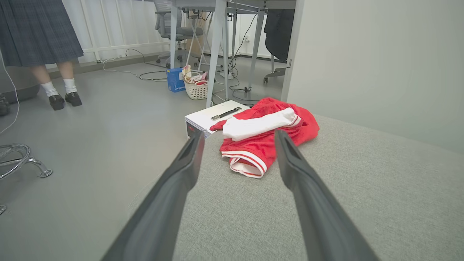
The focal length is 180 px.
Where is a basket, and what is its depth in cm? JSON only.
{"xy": [197, 89], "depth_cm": 147.5}
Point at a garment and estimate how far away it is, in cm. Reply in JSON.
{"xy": [252, 153], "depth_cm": 29.4}
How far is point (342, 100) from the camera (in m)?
0.659
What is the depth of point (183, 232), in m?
0.227
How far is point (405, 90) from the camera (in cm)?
53.3
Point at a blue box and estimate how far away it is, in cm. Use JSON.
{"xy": [176, 85], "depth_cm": 164.2}
